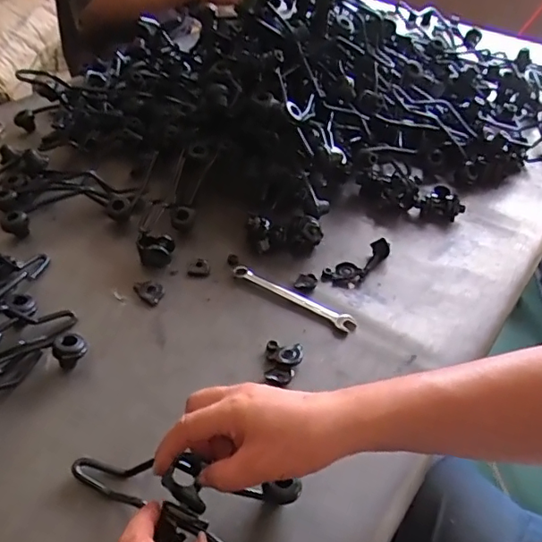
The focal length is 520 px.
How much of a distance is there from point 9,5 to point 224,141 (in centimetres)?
145.6

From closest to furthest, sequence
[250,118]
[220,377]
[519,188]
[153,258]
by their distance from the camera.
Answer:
[220,377]
[153,258]
[250,118]
[519,188]

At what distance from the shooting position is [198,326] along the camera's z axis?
1.973ft

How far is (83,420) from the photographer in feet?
1.672

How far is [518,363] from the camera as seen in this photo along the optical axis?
0.404 metres

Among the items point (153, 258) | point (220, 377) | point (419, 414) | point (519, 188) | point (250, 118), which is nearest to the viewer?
point (419, 414)

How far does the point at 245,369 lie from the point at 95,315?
0.627 ft

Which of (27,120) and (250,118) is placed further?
(27,120)

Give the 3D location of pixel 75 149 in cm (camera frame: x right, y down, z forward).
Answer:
(-31.1, -19.3, 83.2)

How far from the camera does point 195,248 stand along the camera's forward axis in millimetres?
696

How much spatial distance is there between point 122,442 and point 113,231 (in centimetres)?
32.8

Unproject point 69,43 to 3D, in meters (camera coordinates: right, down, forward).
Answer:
(-0.495, -0.558, 1.283)

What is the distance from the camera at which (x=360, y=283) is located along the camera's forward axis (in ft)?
2.199

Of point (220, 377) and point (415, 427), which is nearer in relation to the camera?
point (415, 427)

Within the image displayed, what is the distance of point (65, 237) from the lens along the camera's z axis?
707mm

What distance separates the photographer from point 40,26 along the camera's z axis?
1.781m

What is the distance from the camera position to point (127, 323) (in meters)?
0.604

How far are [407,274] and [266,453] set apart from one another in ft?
1.282

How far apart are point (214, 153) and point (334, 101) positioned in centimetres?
19.1

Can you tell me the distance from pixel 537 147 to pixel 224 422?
78.9cm

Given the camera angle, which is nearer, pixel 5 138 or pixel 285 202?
pixel 285 202

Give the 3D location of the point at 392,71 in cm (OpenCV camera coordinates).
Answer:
(19.8, -32.5, 85.3)

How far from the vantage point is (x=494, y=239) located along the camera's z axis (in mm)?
748
